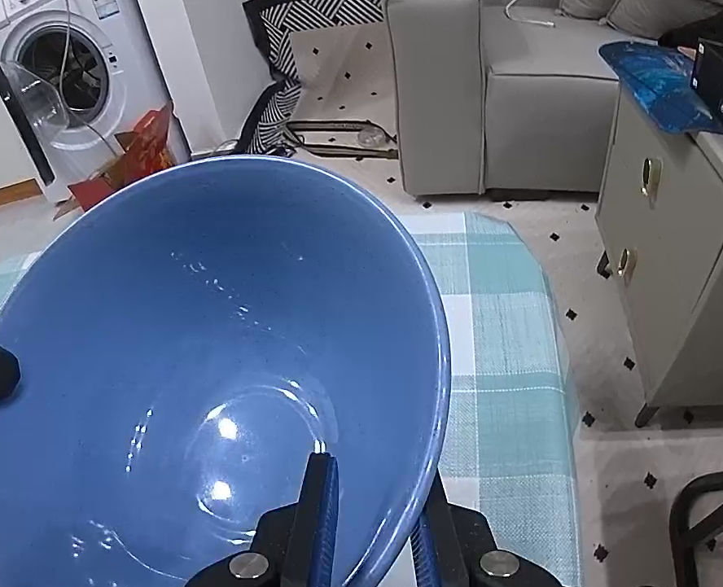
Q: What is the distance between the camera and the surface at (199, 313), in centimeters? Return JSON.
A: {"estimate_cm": 18.9}
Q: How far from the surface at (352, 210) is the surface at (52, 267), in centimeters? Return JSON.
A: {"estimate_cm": 11.8}
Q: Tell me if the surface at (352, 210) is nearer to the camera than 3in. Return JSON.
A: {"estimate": false}
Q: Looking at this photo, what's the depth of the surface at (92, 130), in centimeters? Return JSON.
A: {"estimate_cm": 128.9}
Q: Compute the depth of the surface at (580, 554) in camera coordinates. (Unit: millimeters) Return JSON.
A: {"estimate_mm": 237}
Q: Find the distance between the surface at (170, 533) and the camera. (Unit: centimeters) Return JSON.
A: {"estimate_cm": 15.9}
